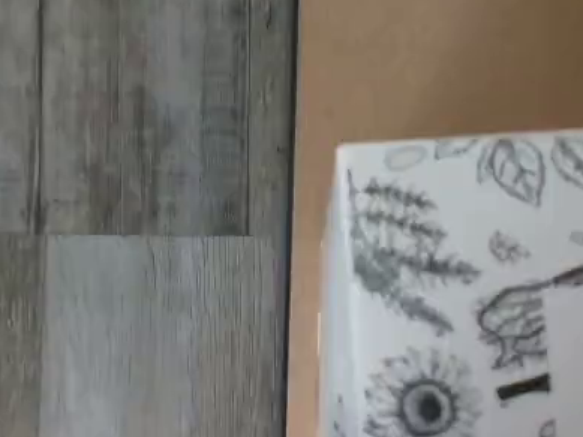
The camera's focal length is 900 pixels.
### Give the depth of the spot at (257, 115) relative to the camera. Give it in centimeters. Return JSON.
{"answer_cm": 38.1}

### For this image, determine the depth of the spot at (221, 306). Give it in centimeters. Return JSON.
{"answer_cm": 37.3}

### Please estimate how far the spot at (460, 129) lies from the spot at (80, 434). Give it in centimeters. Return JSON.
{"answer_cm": 19.3}

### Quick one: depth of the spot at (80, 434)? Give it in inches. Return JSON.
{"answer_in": 14.4}

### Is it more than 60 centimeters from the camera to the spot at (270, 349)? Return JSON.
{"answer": false}

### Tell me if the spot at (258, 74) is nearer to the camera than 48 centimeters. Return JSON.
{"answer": true}

